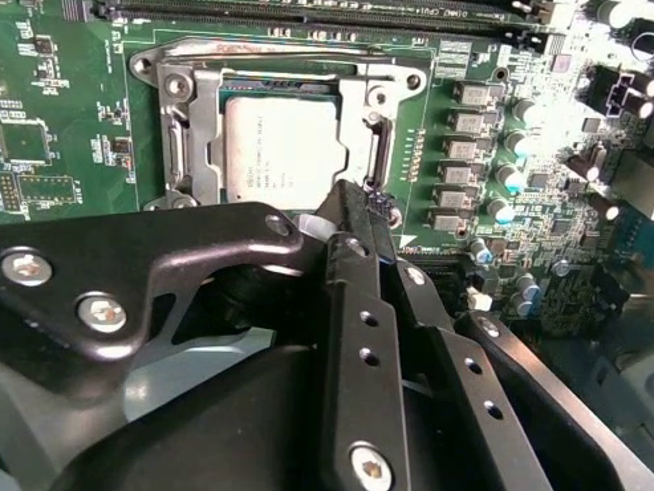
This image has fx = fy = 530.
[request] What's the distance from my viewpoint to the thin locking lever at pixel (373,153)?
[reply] 197 mm
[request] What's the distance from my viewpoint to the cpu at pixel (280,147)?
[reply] 188 mm
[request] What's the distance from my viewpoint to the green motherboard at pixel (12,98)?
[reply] 179 mm
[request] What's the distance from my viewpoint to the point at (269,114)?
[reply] 181 mm
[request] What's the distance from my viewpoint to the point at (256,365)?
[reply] 84 mm
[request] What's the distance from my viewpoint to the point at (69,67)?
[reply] 175 mm
